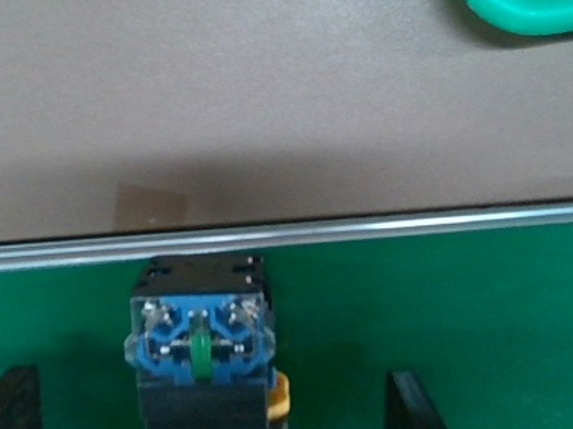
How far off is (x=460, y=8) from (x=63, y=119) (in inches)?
6.38

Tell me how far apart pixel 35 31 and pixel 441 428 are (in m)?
0.201

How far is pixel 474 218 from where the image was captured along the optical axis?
182 millimetres

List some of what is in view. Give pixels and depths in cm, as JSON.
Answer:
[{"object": "yellow-capped button", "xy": [204, 391], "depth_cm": 14.1}]

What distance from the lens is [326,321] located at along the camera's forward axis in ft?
0.575

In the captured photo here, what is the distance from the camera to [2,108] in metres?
0.231

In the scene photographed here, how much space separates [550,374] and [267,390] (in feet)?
0.287

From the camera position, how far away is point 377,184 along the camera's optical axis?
0.237m

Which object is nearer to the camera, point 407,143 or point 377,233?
point 377,233

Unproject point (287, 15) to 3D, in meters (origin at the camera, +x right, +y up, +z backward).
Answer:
(0.000, 0.077, -0.223)

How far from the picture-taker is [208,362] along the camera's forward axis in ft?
0.460

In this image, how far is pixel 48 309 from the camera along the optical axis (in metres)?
0.175

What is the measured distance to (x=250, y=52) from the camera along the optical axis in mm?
226

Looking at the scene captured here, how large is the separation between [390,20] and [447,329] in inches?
4.63

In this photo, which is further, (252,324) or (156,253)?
(156,253)

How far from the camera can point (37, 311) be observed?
175 mm

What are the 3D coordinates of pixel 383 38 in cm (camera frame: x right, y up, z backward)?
(3.7, 6.8, -22.5)

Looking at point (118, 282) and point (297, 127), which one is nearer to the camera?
point (118, 282)
